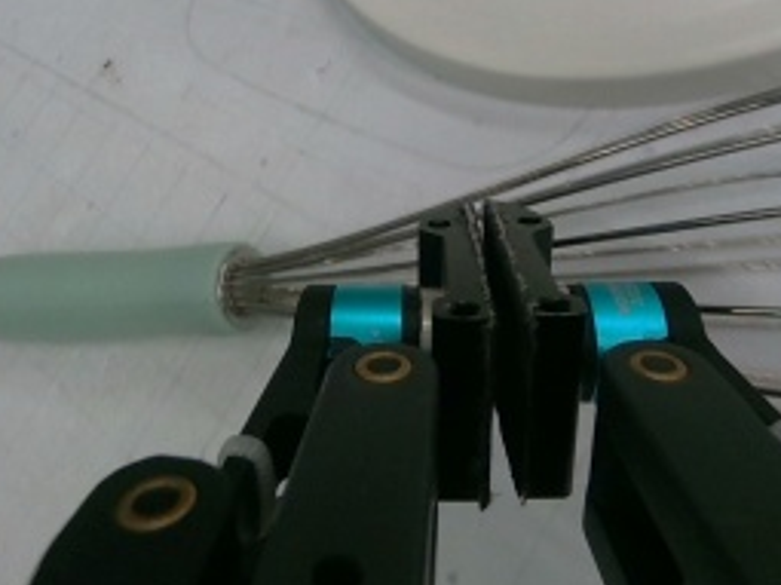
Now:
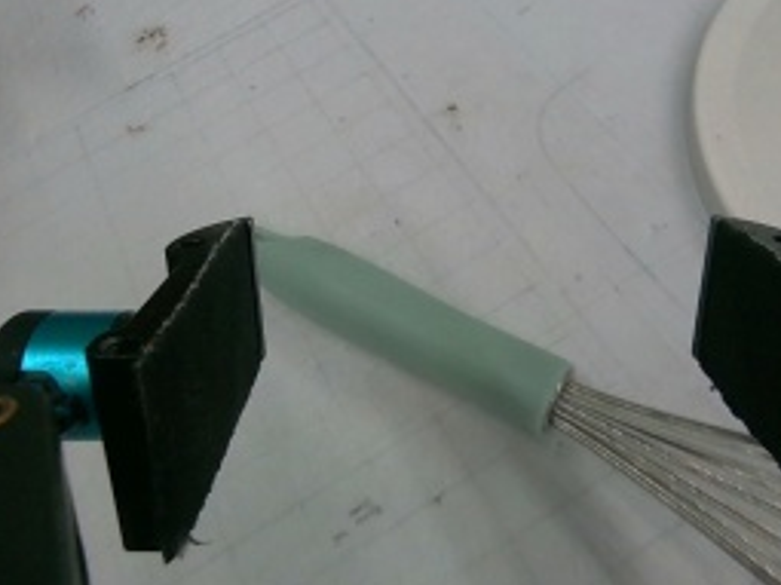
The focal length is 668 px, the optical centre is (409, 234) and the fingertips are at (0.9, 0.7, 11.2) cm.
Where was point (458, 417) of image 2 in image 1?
[197, 361]
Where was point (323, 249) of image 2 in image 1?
out of view
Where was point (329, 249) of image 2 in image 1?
out of view
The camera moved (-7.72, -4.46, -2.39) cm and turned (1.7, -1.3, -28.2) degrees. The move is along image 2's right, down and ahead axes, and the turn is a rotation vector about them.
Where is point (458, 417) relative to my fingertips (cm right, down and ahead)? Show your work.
Same point in image 1: (197, 361)
Lens distortion: small
Without the rotation = (197, 361) rotated by (-1.7, 1.3, 28.2) degrees = (173, 268)
Parallax in x = 173 - 458 = -285 px
Pixels from centre = 173 - 409 = -236 px
Depth = (focal length * move right - pixels from centre * move ahead) / parallax = (668 * (-7.72) - (-236) * (-2.39)) / (-285) = (-5156.96 - 564.04) / (-285) = -5721 / (-285) = 20.1 cm
Right of the camera = (x - centre x) * depth / focal length = (458 - 409) * 20.1 / 668 = 1.5 cm
Down from the camera = (y - centre y) * depth / focal length = (417 - 234) * 20.1 / 668 = 5.5 cm
Offset = (right, down, depth) - fingertips = (1.5, 5.5, 20.1) - (0.9, 0.7, 11.2) = (0.6, 4.8, 8.9) cm
Is that point where the fingertips would close? no
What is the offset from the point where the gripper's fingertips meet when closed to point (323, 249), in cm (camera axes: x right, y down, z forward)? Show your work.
Same point in image 1: out of view, so can't triangulate
Depth ~ 22.6 cm
Right of the camera = (x - centre x) * depth / focal length = (323 - 409) * 22.6 / 668 = -2.9 cm
Down from the camera = (y - centre y) * depth / focal length = (249 - 234) * 22.6 / 668 = 0.5 cm
Offset = (right, down, depth) - fingertips = (-2.9, 0.5, 22.6) - (0.9, 0.7, 11.2) = (-3.8, -0.2, 11.4) cm
Is that point where the fingertips would close? no
